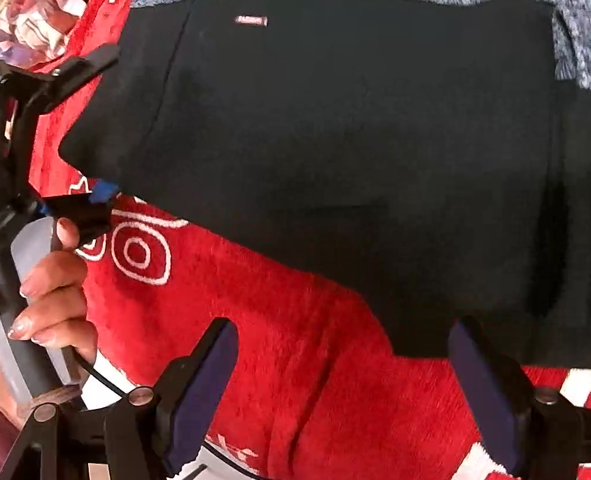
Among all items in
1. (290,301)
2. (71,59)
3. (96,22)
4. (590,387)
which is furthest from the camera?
(96,22)

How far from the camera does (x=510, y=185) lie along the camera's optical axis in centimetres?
13.7

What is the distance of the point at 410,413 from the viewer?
0.594 feet

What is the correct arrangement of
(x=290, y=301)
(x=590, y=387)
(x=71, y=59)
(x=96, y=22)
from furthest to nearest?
(x=96, y=22) > (x=290, y=301) > (x=71, y=59) > (x=590, y=387)

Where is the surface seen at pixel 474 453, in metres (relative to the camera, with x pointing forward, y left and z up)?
(0.155, -0.094, -0.119)

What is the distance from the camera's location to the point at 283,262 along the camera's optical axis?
200 millimetres

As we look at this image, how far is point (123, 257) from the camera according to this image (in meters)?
0.289

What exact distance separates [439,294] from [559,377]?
0.253 ft

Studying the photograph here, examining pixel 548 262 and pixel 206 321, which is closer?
pixel 548 262

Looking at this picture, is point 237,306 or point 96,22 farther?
point 96,22

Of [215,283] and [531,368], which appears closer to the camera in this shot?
[531,368]

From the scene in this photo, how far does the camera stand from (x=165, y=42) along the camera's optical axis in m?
0.222

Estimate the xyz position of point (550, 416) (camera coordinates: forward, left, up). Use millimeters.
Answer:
(58, -54, -40)

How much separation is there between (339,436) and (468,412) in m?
0.093

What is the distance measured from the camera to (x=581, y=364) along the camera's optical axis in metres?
0.120

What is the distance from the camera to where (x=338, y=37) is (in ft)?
0.589

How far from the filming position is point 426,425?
17.4cm

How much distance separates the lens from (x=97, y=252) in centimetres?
30.9

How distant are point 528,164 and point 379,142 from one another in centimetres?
7.2

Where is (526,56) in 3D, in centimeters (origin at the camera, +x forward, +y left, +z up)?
(13.2, -10.8, 8.9)

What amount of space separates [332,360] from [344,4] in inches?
8.37

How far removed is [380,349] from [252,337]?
0.090m

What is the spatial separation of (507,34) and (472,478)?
0.243m
